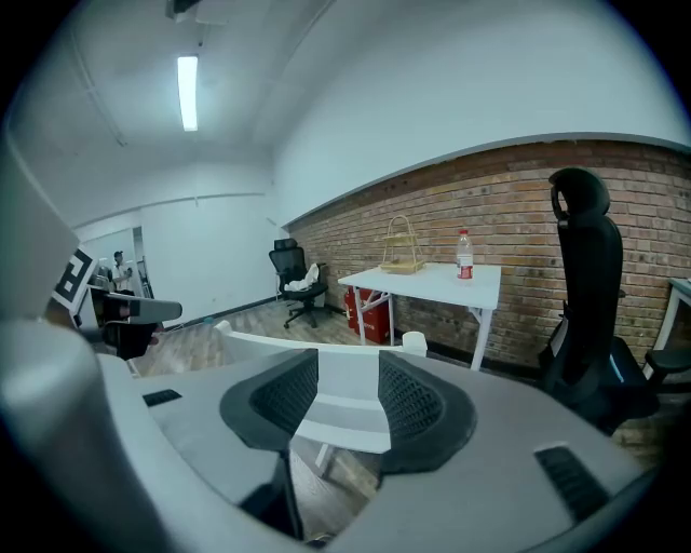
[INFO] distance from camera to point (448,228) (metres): 0.954
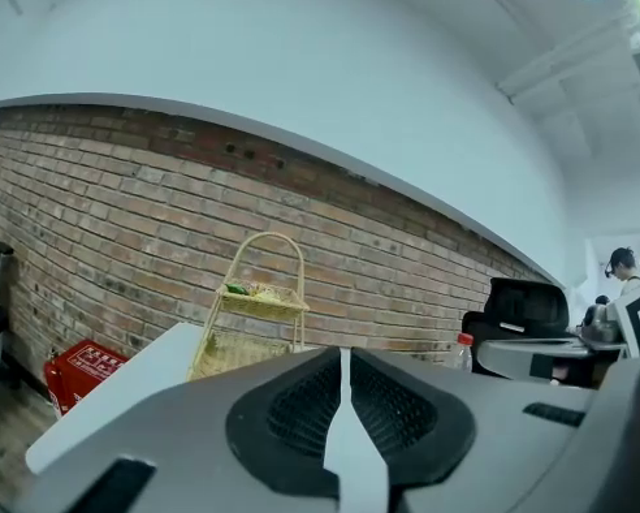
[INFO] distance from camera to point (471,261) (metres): 0.906
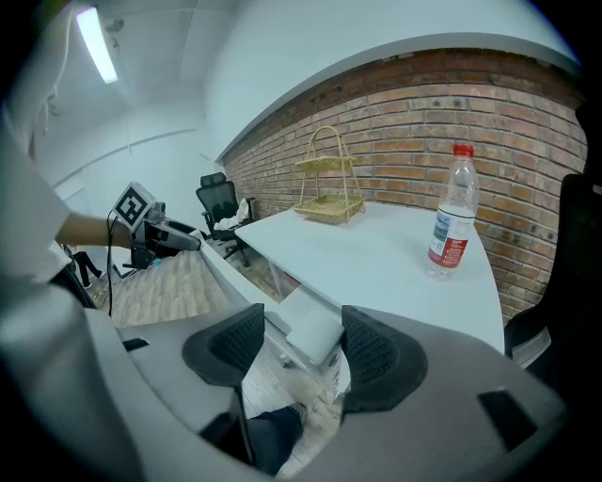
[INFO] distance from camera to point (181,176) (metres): 1.940
